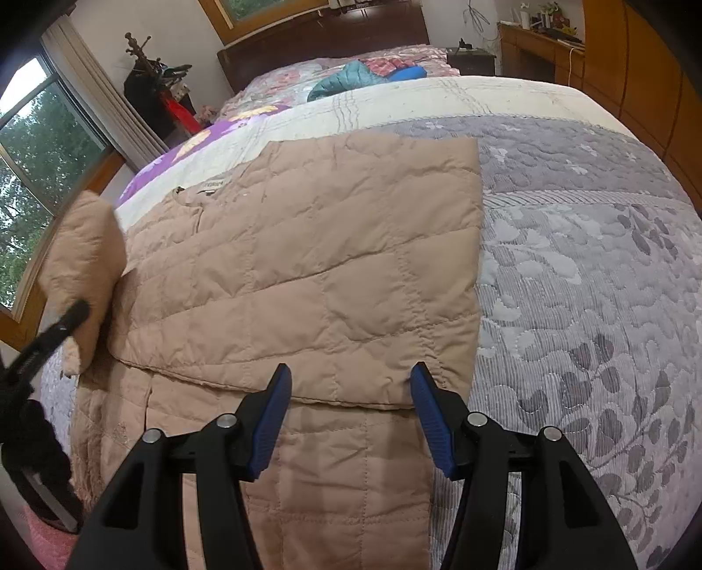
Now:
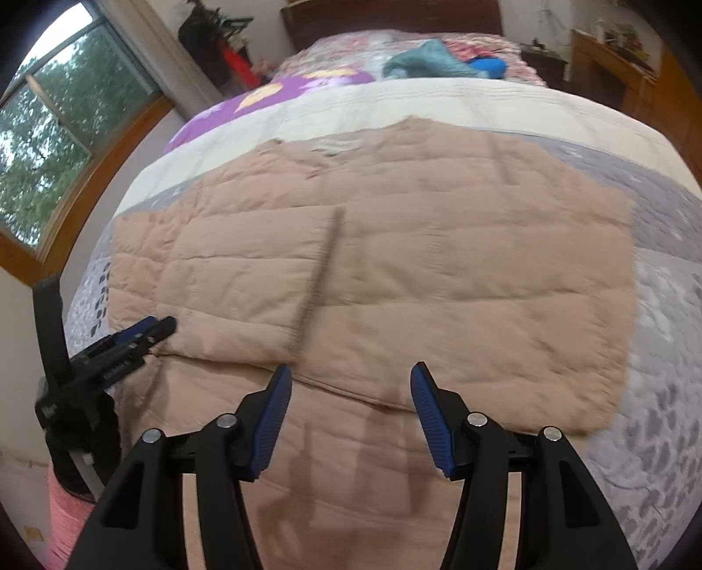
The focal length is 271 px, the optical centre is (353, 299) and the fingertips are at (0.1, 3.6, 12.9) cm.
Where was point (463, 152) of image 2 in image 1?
[303, 161]
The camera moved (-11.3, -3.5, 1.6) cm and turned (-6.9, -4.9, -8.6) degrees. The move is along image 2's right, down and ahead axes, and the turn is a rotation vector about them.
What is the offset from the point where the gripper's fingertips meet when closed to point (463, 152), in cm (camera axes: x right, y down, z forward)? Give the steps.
Match in image 1: (303, 161)
Lens distortion: too large to triangulate
Depth ≈ 22.9 cm
Right of the camera ≈ 11.3 cm
Down from the camera ≈ -14.9 cm
From the fingertips = (right, down, depth) - fingertips = (11.3, -14.9, 22.9) - (0.1, 3.6, 12.9) = (11.2, -18.5, 10.0) cm
Would the fingertips close on that exact spot? no
